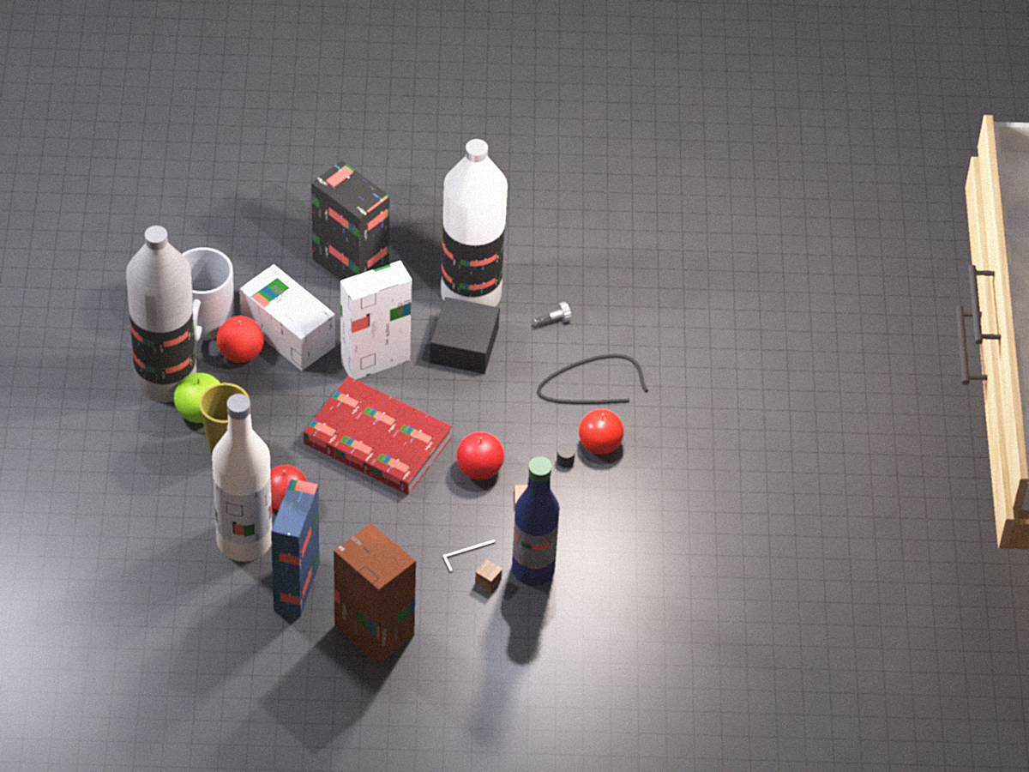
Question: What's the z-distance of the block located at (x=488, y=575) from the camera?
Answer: 4.79 m

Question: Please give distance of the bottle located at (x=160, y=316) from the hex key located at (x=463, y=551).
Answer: 0.53 m

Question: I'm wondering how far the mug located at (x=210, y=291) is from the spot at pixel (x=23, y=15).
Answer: 0.72 m

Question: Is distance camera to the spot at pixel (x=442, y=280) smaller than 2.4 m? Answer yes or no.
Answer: no

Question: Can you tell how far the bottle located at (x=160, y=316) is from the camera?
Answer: 4.84 m

